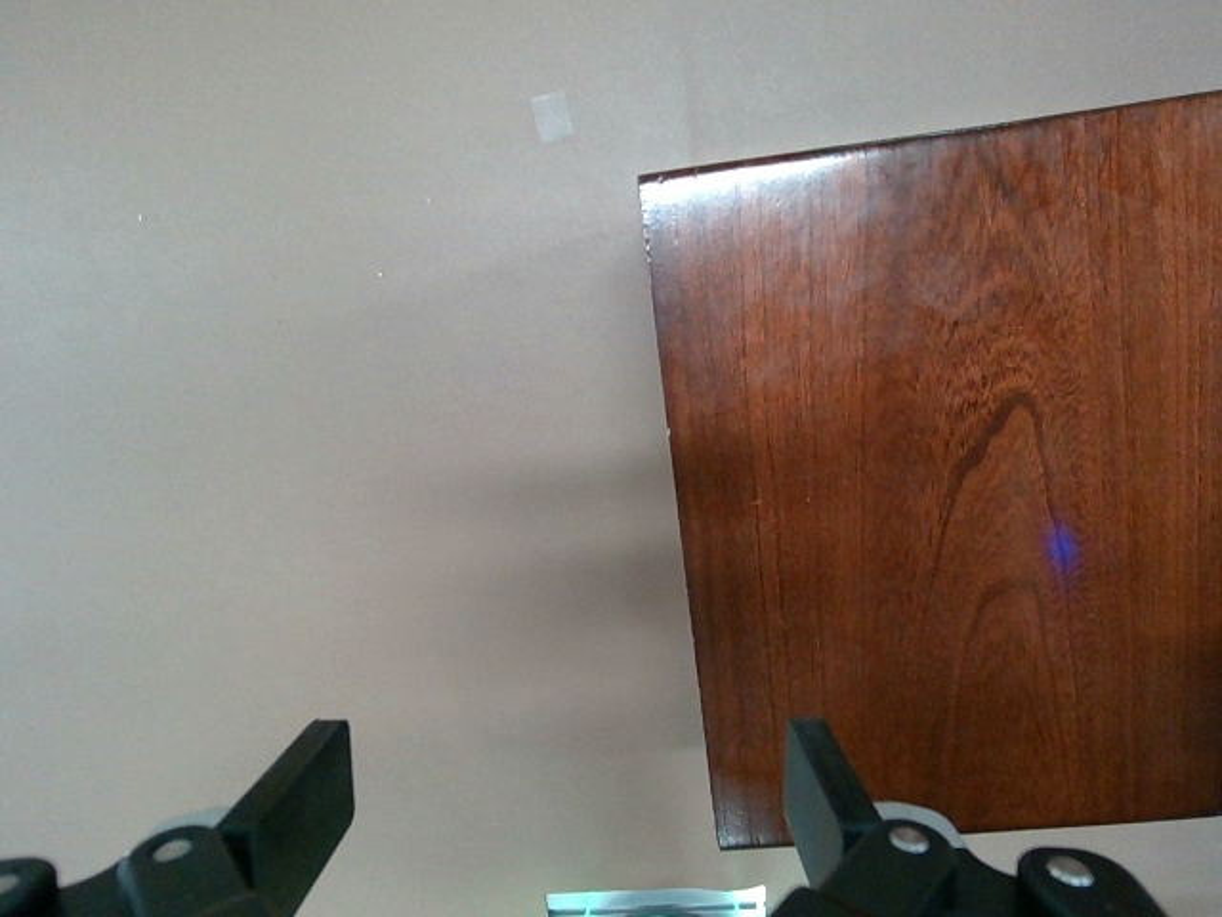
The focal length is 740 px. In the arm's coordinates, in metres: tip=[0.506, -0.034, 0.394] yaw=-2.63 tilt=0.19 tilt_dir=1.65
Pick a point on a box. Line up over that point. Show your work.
Box: at (934, 459)
Going straight down, the gripper lands at: (646, 408)
Gap right in the picture ≈ 0.141 m
Gap up in the picture ≈ 0.016 m, ignoring height (the point only appears below the landing spot because of the viewpoint)
Picture right, in the arm's axes = (cos(yaw), sin(yaw)) = (cos(-2.63), sin(-2.63)) = (-0.872, -0.490)
Picture up, in the arm's axes = (-sin(yaw), cos(yaw)) = (0.490, -0.872)
Move = gap right × picture right + gap up × picture up = 0.141 × (-0.872, -0.490) + 0.016 × (0.490, -0.872) = (-0.115, -0.083) m
Target = tip + move = (0.506, -0.034) + (-0.115, -0.083) = (0.391, -0.117) m
Distance to move = √((-0.115)² + (-0.083)²) = 0.142 m
Lined up to begin with (within 0.02 m)? 0.142 ≥ 0.02, so no
